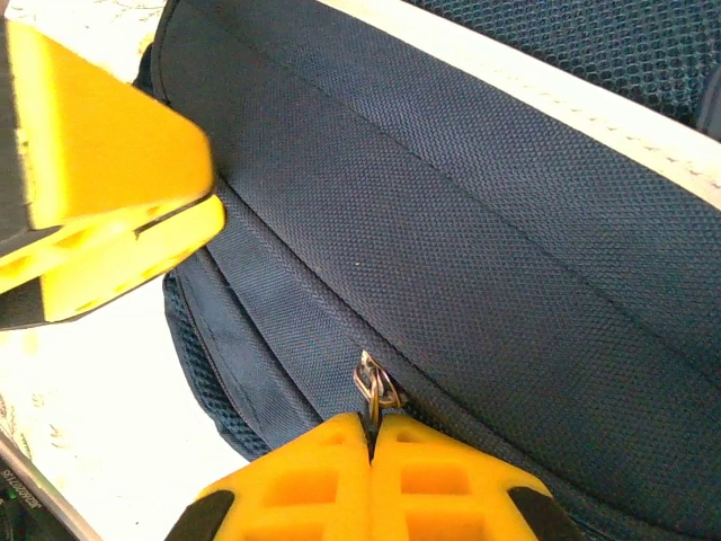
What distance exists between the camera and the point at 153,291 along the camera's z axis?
292mm

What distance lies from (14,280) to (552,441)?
0.358ft

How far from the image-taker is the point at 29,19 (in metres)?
0.361

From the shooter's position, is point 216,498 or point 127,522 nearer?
point 216,498

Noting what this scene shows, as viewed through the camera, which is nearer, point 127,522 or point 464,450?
point 464,450

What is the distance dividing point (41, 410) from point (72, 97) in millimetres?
339

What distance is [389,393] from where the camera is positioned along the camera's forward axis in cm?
9.6

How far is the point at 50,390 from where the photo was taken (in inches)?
12.63

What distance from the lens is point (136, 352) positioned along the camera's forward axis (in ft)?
0.961

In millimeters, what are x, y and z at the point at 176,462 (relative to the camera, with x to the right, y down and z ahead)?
(-118, 121, 274)

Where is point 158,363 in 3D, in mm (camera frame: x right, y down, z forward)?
(-134, 61, 286)

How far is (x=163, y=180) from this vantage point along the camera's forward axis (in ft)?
0.305

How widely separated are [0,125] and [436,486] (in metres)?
0.091

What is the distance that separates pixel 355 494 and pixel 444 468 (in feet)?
0.056

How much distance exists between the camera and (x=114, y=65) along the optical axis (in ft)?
1.053

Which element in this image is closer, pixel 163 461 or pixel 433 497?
pixel 433 497

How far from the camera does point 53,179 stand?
0.235ft
